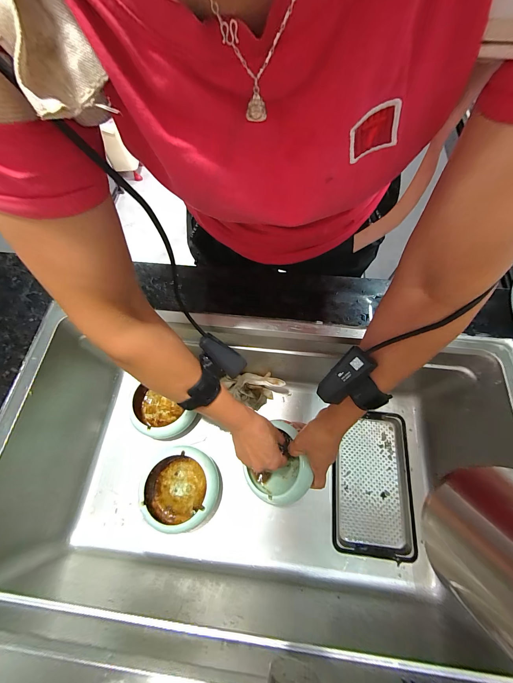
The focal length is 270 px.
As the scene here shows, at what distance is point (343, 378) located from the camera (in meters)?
0.298

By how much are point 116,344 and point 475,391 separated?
0.498 m

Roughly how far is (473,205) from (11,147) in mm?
277

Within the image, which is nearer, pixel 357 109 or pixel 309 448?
pixel 357 109

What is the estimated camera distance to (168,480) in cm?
47.9

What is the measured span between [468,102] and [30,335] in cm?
53.5

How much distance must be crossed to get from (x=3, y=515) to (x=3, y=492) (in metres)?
0.031

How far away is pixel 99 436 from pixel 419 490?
592 millimetres

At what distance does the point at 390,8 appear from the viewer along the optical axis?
11.1cm

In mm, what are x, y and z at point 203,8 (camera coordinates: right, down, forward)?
(-24, -154, 122)

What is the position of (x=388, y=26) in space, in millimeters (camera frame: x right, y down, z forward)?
(58, -137, 116)

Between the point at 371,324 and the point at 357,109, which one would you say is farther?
the point at 371,324

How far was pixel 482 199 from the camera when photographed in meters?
0.171

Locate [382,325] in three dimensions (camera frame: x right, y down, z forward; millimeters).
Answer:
(141, -18, 297)

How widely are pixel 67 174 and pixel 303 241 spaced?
0.254 meters

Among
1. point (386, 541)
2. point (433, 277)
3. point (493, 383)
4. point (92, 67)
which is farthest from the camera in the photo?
point (386, 541)

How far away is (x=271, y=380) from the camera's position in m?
0.511

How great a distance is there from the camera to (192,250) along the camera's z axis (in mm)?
532

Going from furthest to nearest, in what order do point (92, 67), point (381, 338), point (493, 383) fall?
point (493, 383)
point (381, 338)
point (92, 67)

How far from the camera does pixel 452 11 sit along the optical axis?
11.6cm

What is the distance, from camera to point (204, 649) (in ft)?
0.946

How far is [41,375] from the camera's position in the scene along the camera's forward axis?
0.382 meters

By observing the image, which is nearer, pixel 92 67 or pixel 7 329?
pixel 92 67
